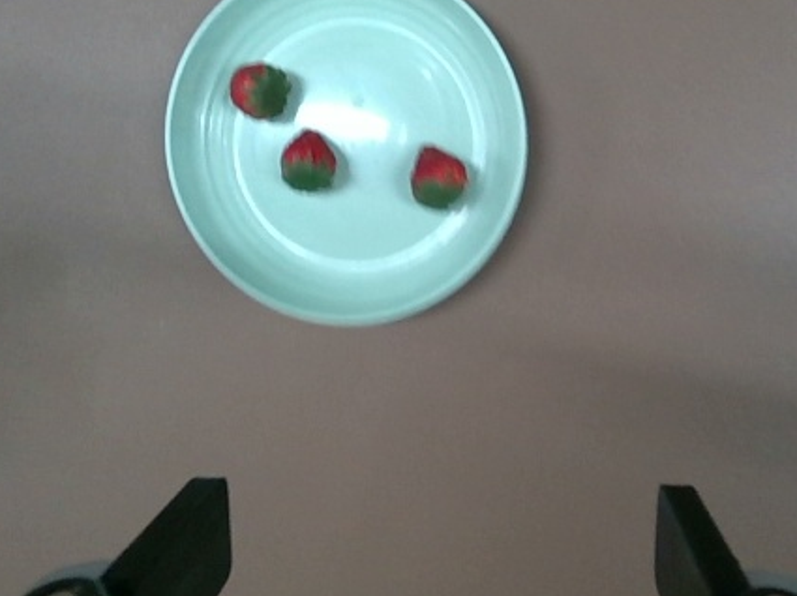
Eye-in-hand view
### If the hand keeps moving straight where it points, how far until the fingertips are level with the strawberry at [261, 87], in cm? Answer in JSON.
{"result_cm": 23.5}

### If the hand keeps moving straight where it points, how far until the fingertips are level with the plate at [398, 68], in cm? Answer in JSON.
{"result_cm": 25.7}

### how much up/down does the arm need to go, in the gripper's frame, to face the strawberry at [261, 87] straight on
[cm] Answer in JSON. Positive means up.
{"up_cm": 12.9}

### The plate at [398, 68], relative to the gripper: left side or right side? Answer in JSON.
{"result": "left"}

